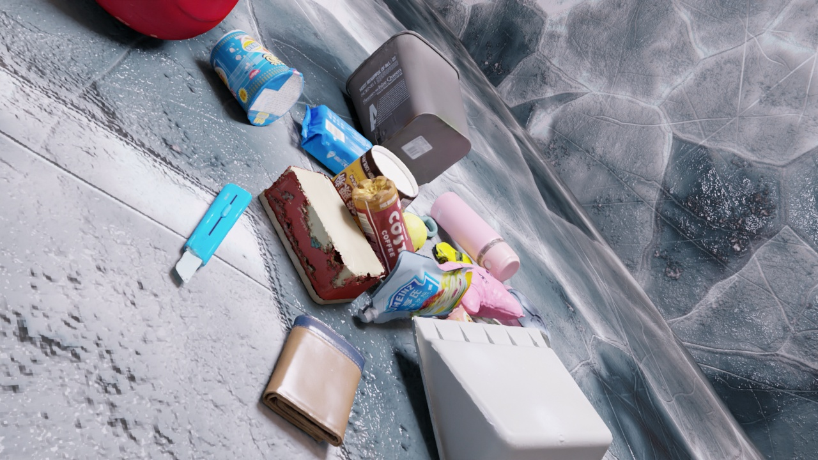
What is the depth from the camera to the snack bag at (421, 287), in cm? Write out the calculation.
Opposite edges: (358, 316), (471, 273)
Actual size across the view ≈ 15.9 cm
Size in the image = √((471 - 358)² + (316 - 273)²) = 121 px
Focal length ≈ 590 px
Depth = focal length · actual size / size in the image = 590 · 15.9 / 121 = 77.5 cm
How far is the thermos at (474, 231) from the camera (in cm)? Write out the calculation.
Opposite edges: (436, 199), (514, 274)
Actual size across the view ≈ 20.1 cm
Size in the image = √((514 - 436)² + (274 - 199)²) = 108 px
Depth = focal length · actual size / size in the image = 590 · 20.1 / 108 = 109.8 cm
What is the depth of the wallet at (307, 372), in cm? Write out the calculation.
Opposite edges: (337, 332), (296, 427)
Actual size across the view ≈ 10.1 cm
Size in the image = √((337 - 296)² + (427 - 332)²) = 103 px
Depth = focal length · actual size / size in the image = 590 · 10.1 / 103 = 57.9 cm
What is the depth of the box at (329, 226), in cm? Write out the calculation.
Opposite edges: (283, 172), (357, 297)
Actual size across the view ≈ 17.8 cm
Size in the image = √((357 - 283)² + (297 - 172)²) = 145 px
Depth = focal length · actual size / size in the image = 590 · 17.8 / 145 = 72.4 cm
